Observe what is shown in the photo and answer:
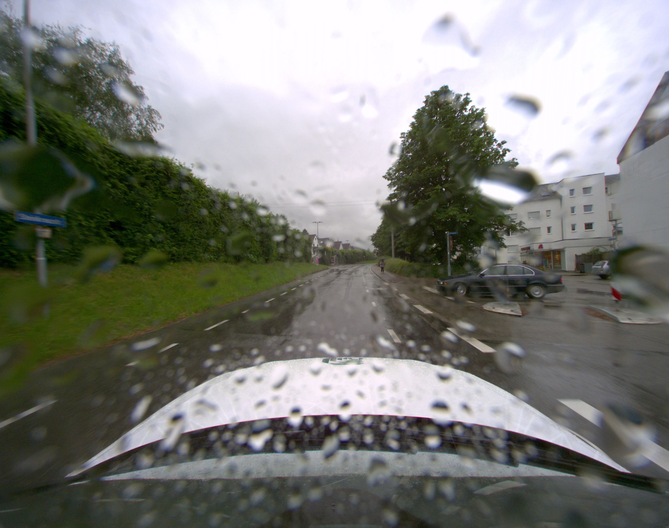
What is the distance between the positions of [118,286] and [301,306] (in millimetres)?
5319

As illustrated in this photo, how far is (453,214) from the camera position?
15.8 m

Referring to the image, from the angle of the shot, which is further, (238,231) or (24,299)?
(238,231)

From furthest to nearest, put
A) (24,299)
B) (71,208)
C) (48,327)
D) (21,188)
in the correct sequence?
(71,208)
(21,188)
(24,299)
(48,327)

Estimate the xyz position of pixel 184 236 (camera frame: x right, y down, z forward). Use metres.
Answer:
(-7.20, -1.18, 11.62)

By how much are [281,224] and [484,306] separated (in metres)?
23.9

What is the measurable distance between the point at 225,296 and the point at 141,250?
11.3ft

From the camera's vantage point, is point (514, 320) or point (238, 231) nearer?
point (514, 320)

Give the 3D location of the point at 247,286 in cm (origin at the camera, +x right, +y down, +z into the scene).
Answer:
(-479, 124, 1312)

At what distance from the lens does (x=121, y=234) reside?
28.6ft

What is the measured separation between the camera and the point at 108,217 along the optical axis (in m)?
8.21

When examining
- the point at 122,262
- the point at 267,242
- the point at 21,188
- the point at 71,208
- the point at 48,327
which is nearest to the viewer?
the point at 48,327

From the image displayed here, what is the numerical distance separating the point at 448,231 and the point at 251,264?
49.2 ft

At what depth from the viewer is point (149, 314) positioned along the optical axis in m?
6.75

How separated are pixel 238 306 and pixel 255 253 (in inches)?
491

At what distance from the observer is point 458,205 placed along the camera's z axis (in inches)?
669

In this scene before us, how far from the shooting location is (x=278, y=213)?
29844mm

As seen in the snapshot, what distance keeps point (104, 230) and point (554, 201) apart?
57754 mm

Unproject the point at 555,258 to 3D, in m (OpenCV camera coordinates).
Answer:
(29.34, -0.56, 33.89)

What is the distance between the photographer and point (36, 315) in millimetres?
4820

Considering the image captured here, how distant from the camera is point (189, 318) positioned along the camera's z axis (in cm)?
749

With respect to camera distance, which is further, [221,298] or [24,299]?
[221,298]

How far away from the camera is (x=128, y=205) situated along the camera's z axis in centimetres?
899
